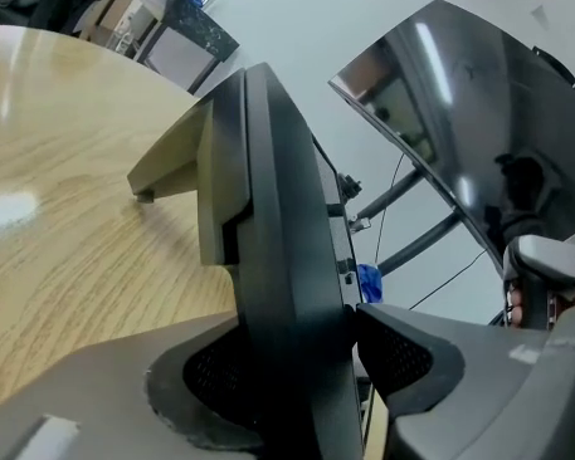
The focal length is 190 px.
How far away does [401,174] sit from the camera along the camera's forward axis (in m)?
0.67

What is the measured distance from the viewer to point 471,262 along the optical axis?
582mm

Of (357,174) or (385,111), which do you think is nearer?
(385,111)

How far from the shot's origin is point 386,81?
0.46m

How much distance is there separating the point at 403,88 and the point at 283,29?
28.54 inches

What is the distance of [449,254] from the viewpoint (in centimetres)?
61.3

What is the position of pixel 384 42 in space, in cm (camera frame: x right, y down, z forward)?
(34.3, -66.1, 42.9)

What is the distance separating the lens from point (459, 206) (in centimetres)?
39.1

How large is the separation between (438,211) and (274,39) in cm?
112.5

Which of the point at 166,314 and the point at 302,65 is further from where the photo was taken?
the point at 302,65

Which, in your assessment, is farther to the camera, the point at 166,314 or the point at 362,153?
the point at 362,153

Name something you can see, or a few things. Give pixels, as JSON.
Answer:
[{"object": "telephone", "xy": [271, 246]}]

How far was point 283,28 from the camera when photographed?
64.3 centimetres

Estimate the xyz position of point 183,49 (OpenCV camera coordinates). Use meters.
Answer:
(-0.657, -1.061, 0.762)

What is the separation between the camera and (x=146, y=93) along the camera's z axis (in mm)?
139

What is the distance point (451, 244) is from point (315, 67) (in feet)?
3.25

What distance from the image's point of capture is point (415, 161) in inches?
18.20

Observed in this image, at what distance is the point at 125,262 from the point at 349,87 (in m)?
0.73
